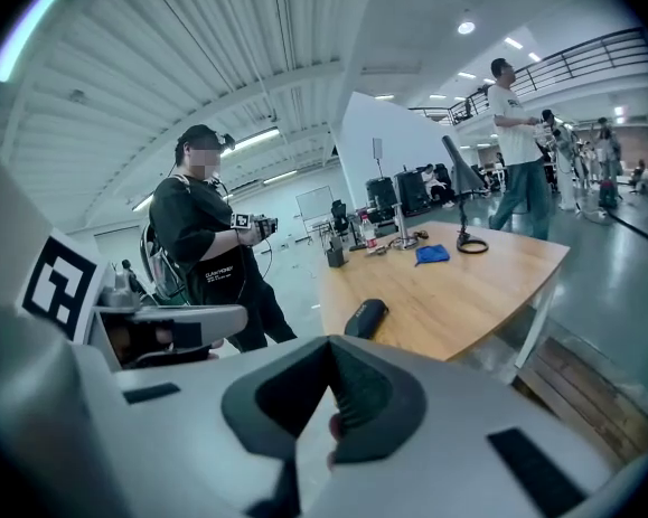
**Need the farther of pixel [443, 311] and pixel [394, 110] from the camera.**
Pixel [394, 110].

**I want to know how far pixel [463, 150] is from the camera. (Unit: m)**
3.81 m.

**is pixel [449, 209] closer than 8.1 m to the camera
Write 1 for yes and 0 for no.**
1

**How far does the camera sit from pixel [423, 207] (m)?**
3.64 m.

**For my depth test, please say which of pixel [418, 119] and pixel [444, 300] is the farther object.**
Pixel [418, 119].

